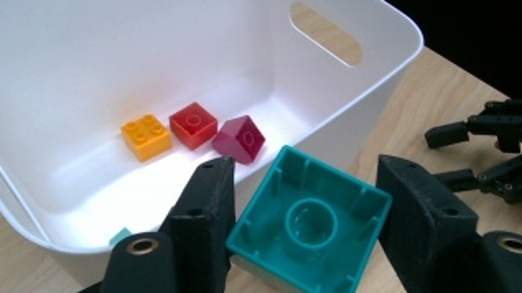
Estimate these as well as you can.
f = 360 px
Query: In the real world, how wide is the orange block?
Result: 3.5 centimeters
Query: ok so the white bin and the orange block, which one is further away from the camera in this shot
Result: the orange block
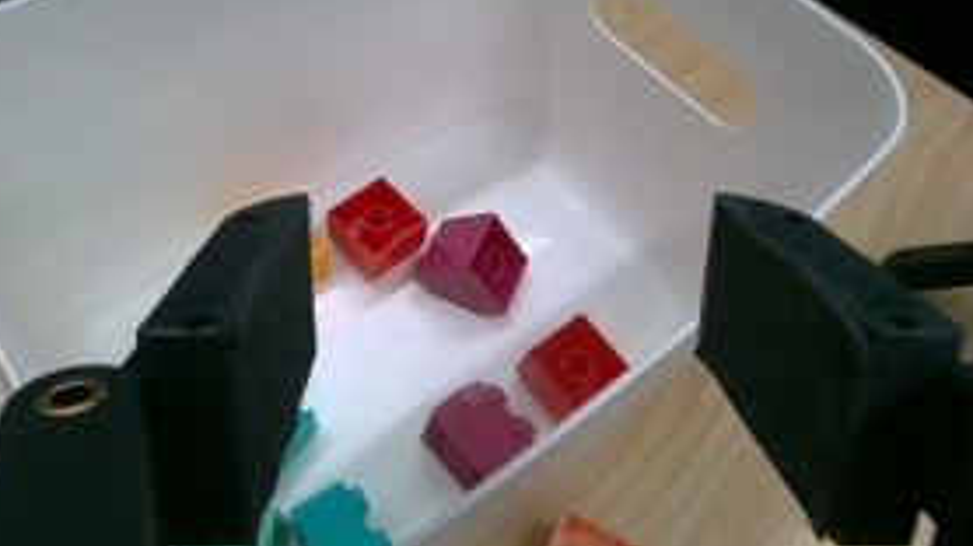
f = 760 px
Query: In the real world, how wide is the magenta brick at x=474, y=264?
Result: 3.9 centimeters
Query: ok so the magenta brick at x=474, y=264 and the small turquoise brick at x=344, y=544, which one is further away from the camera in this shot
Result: the magenta brick
